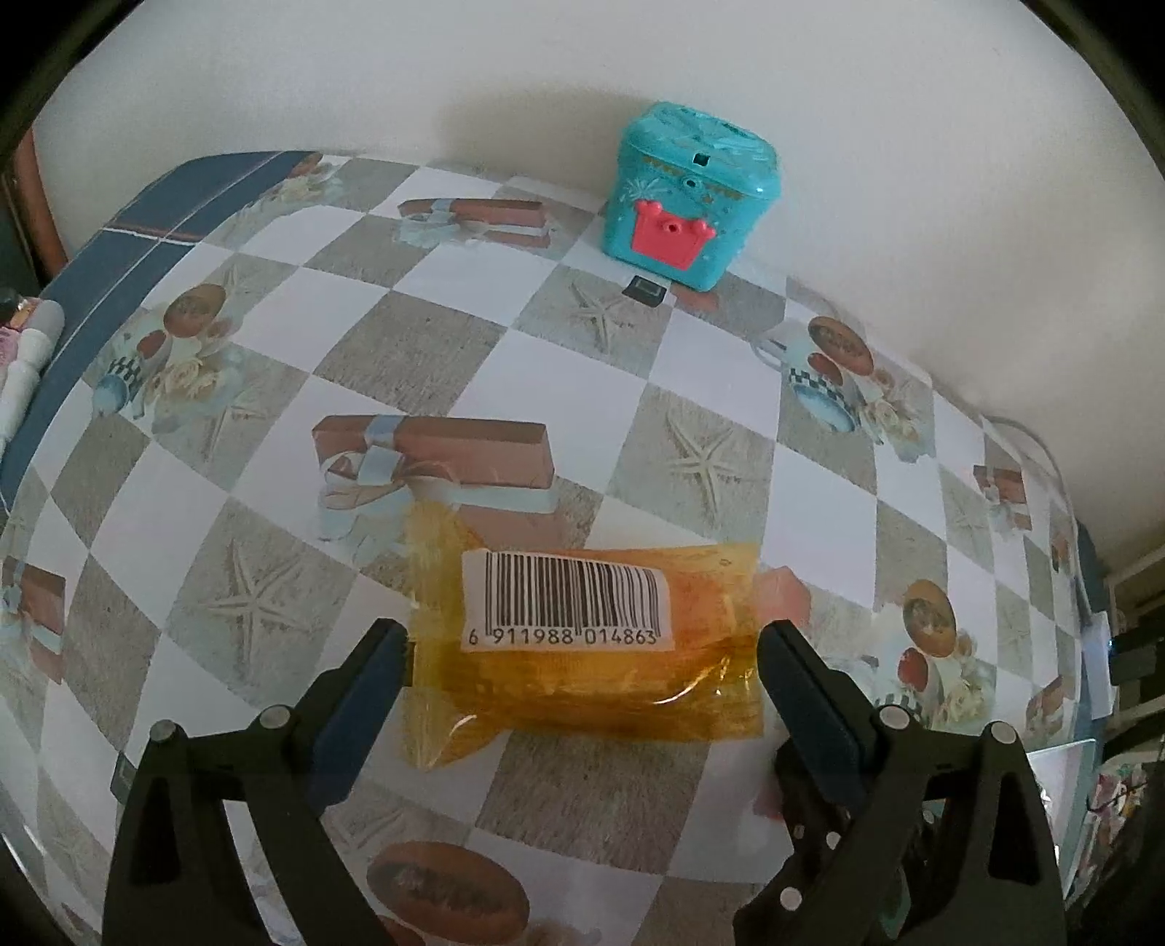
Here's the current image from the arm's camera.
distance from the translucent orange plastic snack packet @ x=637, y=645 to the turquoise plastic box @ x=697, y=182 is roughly 192 mm
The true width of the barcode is 23 mm.
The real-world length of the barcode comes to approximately 53 mm.
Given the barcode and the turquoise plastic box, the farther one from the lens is the turquoise plastic box.
